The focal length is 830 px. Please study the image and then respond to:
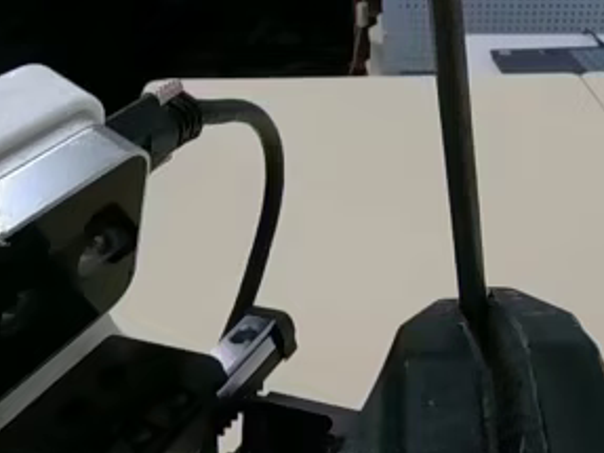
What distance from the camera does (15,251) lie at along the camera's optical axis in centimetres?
13.5

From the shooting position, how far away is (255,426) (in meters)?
0.181

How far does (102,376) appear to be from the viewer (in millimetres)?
171

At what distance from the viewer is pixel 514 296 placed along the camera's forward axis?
8.6 cm

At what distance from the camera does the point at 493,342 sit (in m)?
0.083

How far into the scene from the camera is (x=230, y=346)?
0.612ft

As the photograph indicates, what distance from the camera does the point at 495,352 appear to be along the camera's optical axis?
3.20 inches

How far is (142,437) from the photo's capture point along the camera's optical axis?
0.158 meters

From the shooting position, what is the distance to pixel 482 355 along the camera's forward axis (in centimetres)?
8.4

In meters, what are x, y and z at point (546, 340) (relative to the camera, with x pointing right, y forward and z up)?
(0.023, 0.075, -0.011)
